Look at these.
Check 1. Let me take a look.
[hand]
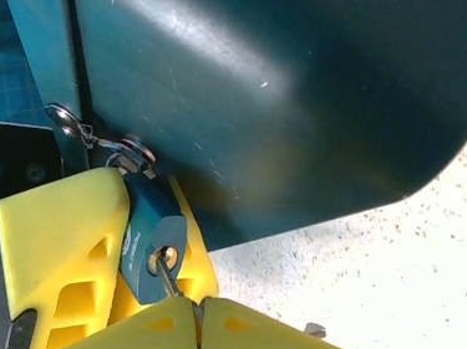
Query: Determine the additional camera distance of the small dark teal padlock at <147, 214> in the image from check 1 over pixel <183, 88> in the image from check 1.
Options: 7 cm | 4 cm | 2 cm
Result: 4 cm
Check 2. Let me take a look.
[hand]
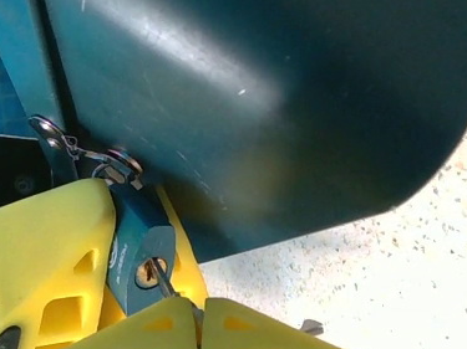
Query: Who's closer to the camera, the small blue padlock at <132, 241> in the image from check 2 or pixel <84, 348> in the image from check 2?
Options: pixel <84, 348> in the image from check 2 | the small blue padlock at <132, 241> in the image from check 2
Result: pixel <84, 348> in the image from check 2
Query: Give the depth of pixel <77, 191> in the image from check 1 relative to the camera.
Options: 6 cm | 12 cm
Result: 12 cm
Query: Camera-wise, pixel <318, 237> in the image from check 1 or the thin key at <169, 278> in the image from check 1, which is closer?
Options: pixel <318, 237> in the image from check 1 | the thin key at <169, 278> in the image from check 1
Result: the thin key at <169, 278> in the image from check 1
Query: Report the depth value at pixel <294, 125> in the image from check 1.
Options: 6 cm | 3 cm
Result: 6 cm
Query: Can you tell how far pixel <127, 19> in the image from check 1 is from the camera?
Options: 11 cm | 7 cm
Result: 7 cm
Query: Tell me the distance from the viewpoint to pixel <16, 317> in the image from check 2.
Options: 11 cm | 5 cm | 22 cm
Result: 11 cm
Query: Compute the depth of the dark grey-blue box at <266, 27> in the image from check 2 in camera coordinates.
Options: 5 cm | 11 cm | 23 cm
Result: 5 cm
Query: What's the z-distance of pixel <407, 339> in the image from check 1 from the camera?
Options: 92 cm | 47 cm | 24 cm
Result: 24 cm
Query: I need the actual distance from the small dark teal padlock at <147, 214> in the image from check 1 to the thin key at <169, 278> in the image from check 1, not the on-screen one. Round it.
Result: 2 cm.
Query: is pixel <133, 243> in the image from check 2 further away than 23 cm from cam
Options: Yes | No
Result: No
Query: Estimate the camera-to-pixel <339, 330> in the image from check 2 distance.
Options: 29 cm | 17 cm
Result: 29 cm
